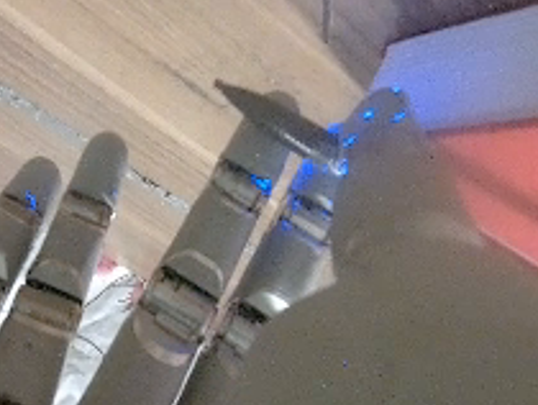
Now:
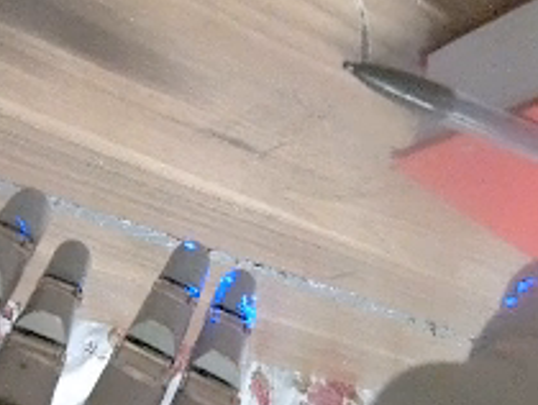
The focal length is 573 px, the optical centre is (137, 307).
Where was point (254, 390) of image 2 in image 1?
hidden
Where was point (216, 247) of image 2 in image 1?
[176, 193]
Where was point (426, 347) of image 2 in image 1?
hidden
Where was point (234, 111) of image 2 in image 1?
[190, 49]
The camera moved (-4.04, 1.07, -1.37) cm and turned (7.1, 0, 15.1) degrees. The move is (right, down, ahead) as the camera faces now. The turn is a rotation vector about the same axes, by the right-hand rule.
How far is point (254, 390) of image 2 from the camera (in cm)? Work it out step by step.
Same point in image 1: hidden, so can't triangulate
Depth ≈ 70.9 cm
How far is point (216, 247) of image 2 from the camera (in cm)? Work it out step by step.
Same point in image 1: (176, 193)
Lens distortion: small, but non-square pixels can throw off triangulation
Depth ≈ 37.8 cm
